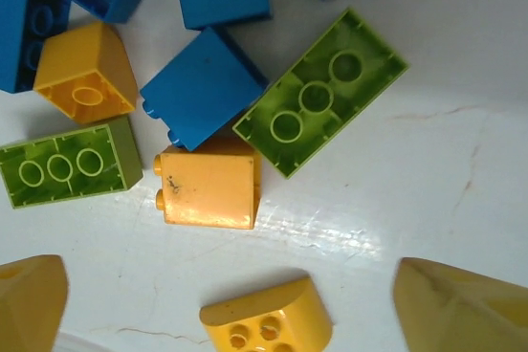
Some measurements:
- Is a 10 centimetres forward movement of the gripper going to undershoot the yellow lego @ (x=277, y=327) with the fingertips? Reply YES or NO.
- NO
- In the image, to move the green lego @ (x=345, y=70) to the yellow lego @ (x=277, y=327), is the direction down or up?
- down
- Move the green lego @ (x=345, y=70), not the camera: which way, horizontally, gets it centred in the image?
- left
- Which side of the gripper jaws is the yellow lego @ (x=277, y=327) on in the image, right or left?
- right
